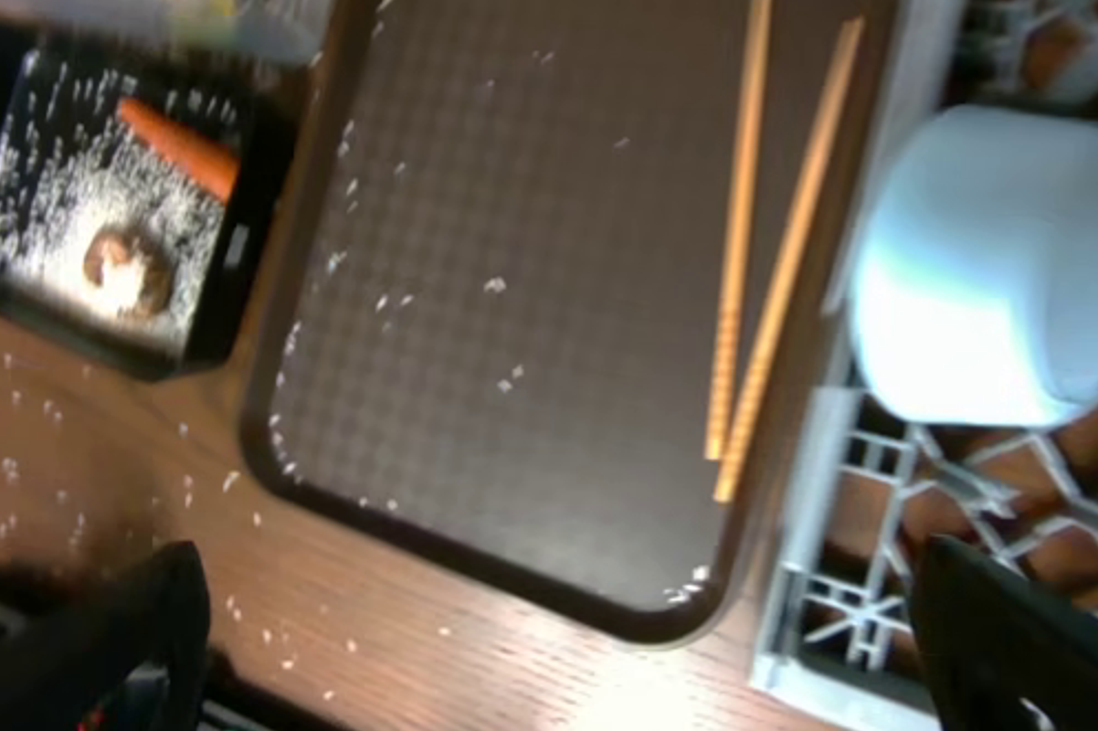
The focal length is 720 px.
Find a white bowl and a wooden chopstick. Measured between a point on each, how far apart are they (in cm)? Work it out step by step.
White bowl: pixel (1010, 255), depth ≈ 21.1 cm
Wooden chopstick: pixel (845, 56), depth ≈ 34.2 cm
Gap in the image plane ≈ 11.1 cm
Depth gap = 34.2 − 21.1 = 13.1 cm
Distance = √(gap in the image plane² + depth gap²) = √(11.1² + 13.1²) = 17.2 cm
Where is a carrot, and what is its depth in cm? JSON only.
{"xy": [202, 157], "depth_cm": 42.4}
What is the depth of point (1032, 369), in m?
0.218
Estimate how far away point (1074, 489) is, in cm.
29.4
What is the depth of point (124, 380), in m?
0.465
